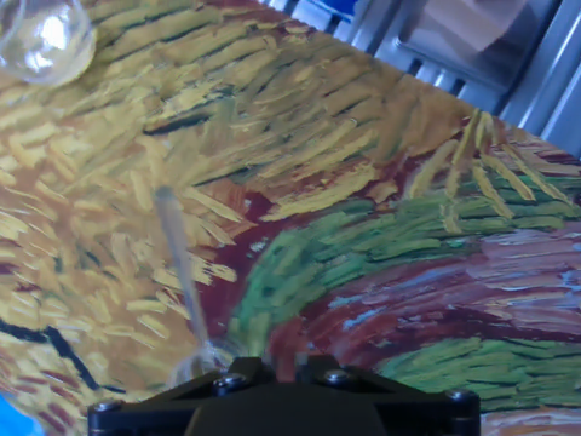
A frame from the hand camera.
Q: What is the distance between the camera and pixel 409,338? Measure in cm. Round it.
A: Around 48 cm.
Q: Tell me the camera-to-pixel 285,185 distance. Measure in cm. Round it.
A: Estimated at 48 cm.
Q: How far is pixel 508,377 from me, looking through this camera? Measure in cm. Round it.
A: I'd say 47 cm.
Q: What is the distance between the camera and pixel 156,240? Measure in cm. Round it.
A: 49 cm.
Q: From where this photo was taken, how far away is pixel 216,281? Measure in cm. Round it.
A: Depth: 49 cm.
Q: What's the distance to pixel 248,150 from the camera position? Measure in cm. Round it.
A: I'd say 48 cm.
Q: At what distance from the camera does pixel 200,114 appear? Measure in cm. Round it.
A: I'd say 48 cm.
